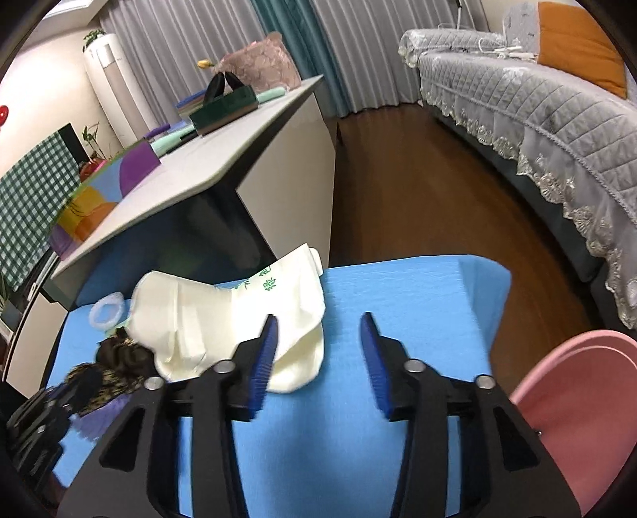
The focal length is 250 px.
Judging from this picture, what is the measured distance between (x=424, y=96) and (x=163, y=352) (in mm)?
1484

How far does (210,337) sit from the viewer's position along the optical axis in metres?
0.143

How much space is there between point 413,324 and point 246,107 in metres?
0.450

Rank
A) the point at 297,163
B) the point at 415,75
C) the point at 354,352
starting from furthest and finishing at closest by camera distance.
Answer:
the point at 415,75 > the point at 297,163 > the point at 354,352

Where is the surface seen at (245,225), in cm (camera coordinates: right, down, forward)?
(-5.3, -2.7, 17.4)

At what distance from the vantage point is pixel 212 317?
0.517ft

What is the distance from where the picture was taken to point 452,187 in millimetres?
698

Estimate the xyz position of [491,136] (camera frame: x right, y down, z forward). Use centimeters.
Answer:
(52.7, -38.1, 53.5)

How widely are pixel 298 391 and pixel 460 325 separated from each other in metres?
0.104

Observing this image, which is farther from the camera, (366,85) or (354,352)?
(366,85)

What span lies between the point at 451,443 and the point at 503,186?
0.841 m

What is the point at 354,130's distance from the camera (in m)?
1.335

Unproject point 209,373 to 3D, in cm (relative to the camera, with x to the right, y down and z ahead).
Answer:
(-3.7, 3.8, 7.1)

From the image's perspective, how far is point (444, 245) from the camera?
21.95 inches

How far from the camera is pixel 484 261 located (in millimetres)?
196

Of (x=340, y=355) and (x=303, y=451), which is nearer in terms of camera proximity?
(x=303, y=451)

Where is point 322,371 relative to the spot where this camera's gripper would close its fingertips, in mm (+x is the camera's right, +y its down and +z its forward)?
(1, 28, 6)

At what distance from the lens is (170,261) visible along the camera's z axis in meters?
0.197

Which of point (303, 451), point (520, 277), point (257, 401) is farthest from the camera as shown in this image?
point (520, 277)

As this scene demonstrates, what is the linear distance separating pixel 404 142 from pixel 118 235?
3.879 feet

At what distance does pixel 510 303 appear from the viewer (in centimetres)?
38.9

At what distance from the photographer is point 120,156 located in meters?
0.294

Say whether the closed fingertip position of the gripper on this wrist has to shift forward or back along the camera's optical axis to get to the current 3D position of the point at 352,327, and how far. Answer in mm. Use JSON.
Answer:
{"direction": "forward", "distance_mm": 20}

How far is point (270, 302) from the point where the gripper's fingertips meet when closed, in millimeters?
53

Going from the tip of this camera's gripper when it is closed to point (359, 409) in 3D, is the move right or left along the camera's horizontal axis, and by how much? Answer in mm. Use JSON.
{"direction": "right", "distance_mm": 21}

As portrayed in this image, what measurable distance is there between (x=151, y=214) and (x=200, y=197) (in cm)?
5.3

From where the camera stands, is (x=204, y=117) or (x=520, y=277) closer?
(x=204, y=117)
